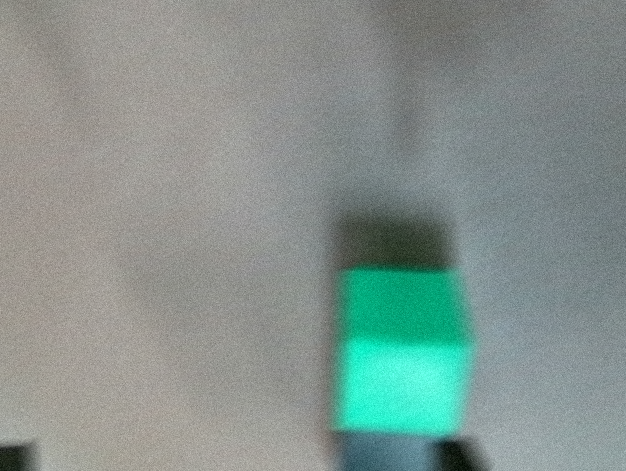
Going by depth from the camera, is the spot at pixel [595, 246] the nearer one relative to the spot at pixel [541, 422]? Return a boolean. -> true
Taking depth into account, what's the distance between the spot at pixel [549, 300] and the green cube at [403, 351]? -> 63 millimeters
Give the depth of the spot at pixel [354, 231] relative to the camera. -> 212 millimeters
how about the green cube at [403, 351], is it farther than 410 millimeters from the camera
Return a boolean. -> false
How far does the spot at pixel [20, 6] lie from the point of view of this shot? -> 182 millimeters
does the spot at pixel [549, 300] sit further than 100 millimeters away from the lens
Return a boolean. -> true
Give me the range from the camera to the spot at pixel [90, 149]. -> 203 millimeters
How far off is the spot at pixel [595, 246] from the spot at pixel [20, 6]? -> 182 millimeters
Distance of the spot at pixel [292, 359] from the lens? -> 242 millimeters
